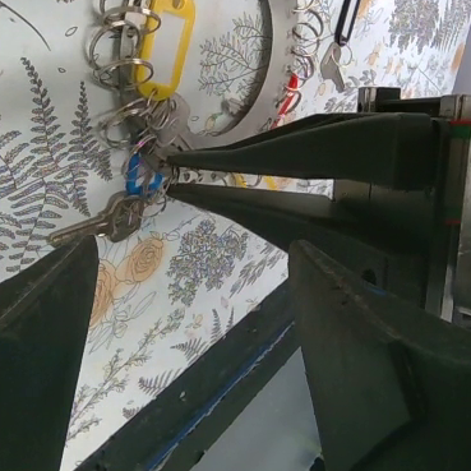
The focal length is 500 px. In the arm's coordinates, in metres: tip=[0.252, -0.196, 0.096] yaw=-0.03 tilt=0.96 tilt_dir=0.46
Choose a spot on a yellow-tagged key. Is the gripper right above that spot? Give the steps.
Yellow-tagged key: at (172, 0)
Going straight down, the gripper lands at: (30, 173)
Offset right in the image ≈ 0.077 m
Offset up in the image ≈ 0.056 m
Image right, in the arm's axes = (cos(yaw), sin(yaw)) = (cos(-0.03), sin(-0.03)) = (1.000, -0.030)
Image up, in the arm's axes = (-sin(yaw), cos(yaw)) = (0.030, 1.000)
Move = offset right × image right + offset up × image up = 0.077 × (1.000, -0.030) + 0.056 × (0.030, 1.000) = (0.079, 0.054) m
Goal = tip + move = (0.252, -0.196) + (0.079, 0.054) = (0.331, -0.142) m
Distance to move = √(0.079² + 0.054²) = 0.096 m
Lined up (within 0.02 m)? 0.096 ≥ 0.02, so no
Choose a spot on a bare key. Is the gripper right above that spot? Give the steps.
Bare key: at (119, 221)
Going straight down, the gripper lands at: (30, 173)
Offset right in the image ≈ 0.043 m
Offset up in the image ≈ -0.042 m
Image right, in the arm's axes = (cos(yaw), sin(yaw)) = (cos(-0.03), sin(-0.03)) = (1.000, -0.030)
Image up, in the arm's axes = (-sin(yaw), cos(yaw)) = (0.030, 1.000)
Move = offset right × image right + offset up × image up = 0.043 × (1.000, -0.030) + (-0.042) × (0.030, 1.000) = (0.042, -0.043) m
Goal = tip + move = (0.252, -0.196) + (0.042, -0.043) = (0.294, -0.239) m
Distance to move = √(0.042² + (-0.043)²) = 0.060 m
Lined up (within 0.02 m)? 0.060 ≥ 0.02, so no
